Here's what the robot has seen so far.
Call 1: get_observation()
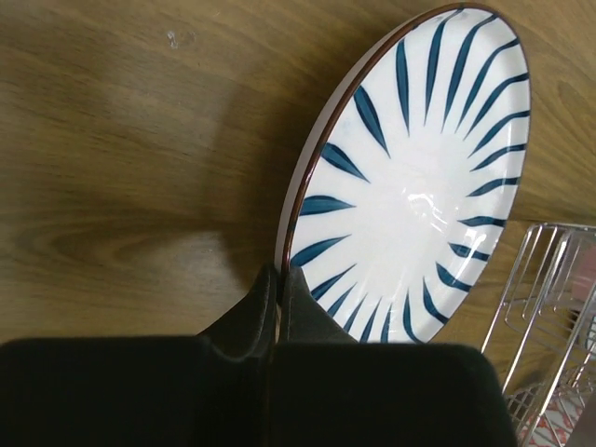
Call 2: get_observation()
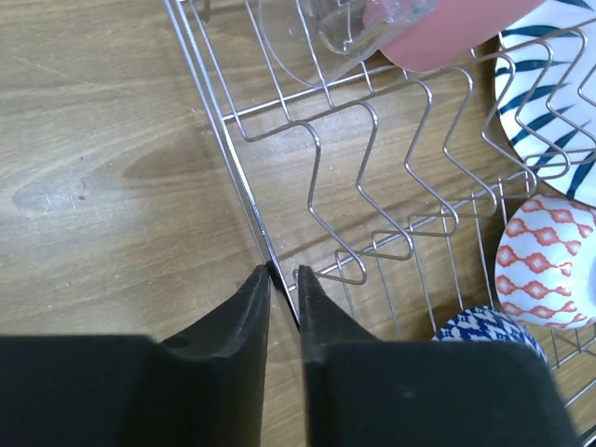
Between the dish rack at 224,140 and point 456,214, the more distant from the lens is point 456,214.
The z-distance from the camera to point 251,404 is 88 millimetres.
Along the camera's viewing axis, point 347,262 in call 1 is 184 millimetres out.
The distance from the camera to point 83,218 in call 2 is 206 millimetres.
